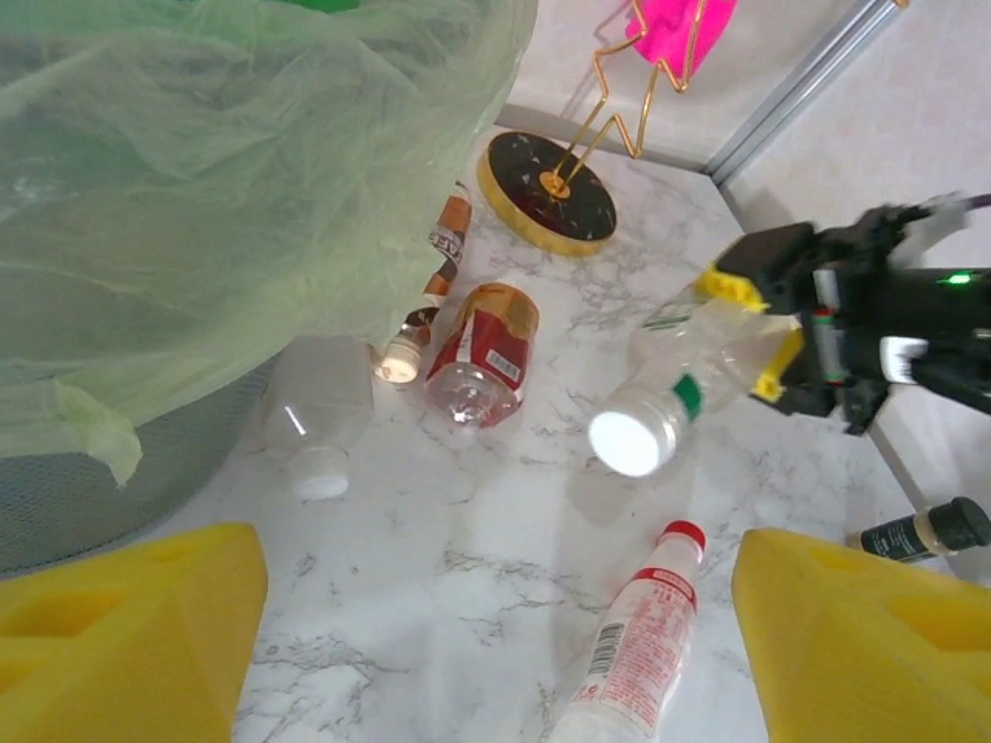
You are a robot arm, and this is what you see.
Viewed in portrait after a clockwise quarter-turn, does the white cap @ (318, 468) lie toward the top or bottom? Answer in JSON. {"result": "top"}
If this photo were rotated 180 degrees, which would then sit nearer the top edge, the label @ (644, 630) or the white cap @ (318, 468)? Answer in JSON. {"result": "the label"}
